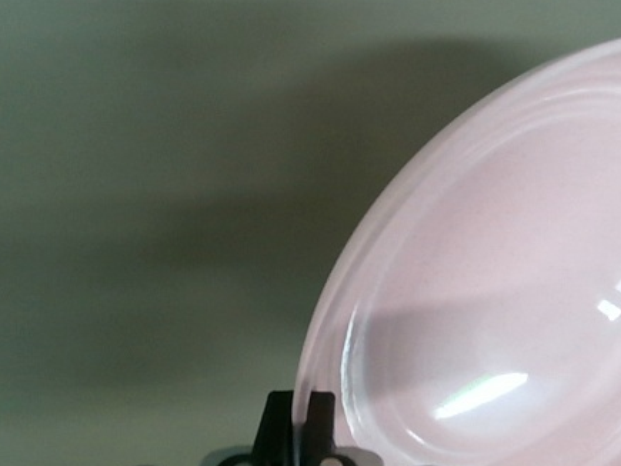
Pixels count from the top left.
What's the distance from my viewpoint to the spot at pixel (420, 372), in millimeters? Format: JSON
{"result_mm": 156}
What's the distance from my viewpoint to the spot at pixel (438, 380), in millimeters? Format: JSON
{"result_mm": 158}
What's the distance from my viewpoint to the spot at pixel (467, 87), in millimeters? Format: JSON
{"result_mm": 284}
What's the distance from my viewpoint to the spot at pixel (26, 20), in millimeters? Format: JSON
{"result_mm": 246}
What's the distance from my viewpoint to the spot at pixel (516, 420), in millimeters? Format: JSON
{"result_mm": 169}
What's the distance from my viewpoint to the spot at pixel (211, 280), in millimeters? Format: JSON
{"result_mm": 320}
